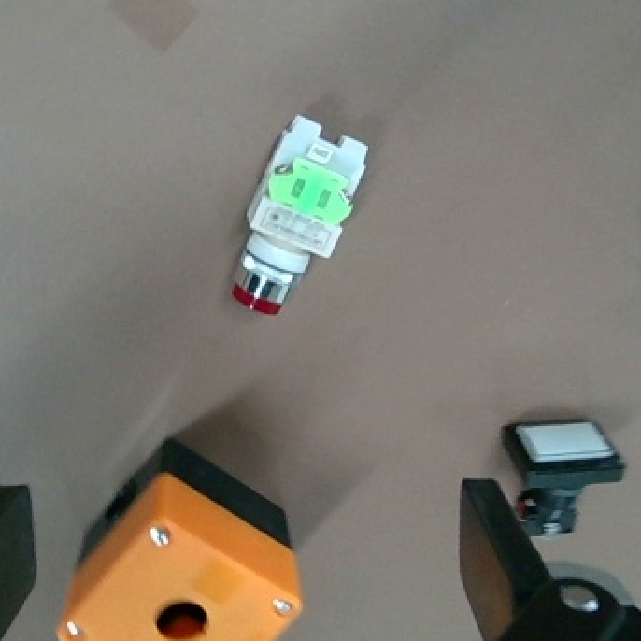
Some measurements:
[request] Figure out the distance from the fingertips to the orange box near (x=184, y=572). Give it in centimetres.
[reply] 15.6
